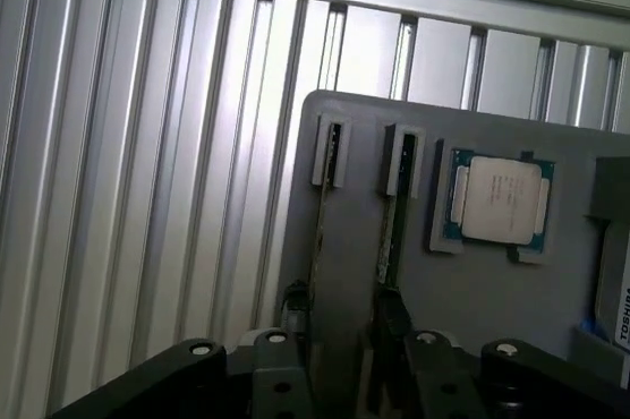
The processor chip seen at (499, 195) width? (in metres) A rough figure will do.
0.05 m
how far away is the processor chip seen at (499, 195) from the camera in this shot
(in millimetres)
223 mm
